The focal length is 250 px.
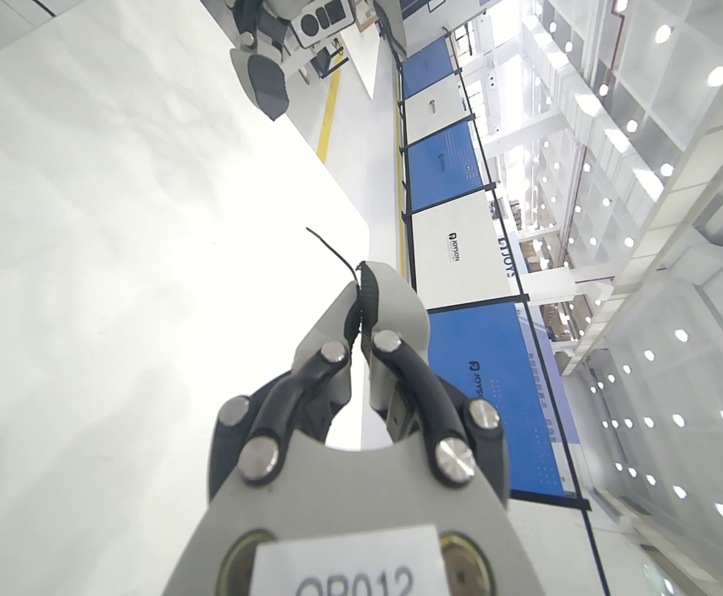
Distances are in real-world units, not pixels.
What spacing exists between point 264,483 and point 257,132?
450 millimetres

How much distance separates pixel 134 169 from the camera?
0.825 ft

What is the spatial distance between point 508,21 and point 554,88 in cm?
141.3

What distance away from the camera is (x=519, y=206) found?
5.14 m

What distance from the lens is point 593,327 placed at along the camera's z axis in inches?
182.09

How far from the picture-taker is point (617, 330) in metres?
4.57

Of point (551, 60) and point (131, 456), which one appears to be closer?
point (131, 456)

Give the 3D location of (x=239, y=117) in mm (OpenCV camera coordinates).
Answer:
(-201, -230, 359)

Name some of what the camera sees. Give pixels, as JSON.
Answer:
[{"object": "zip tie", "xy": [330, 248]}]

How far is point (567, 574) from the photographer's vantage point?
112.1 centimetres

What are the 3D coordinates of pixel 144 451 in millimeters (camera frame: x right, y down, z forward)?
(-208, 153, 222)

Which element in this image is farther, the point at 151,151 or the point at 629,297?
the point at 629,297

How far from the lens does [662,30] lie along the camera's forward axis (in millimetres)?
2558

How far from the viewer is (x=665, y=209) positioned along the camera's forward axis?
2764mm

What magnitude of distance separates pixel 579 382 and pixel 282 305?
6721mm

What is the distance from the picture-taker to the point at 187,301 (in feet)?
0.89

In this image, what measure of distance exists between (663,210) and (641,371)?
2.96 metres

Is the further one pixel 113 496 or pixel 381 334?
pixel 113 496
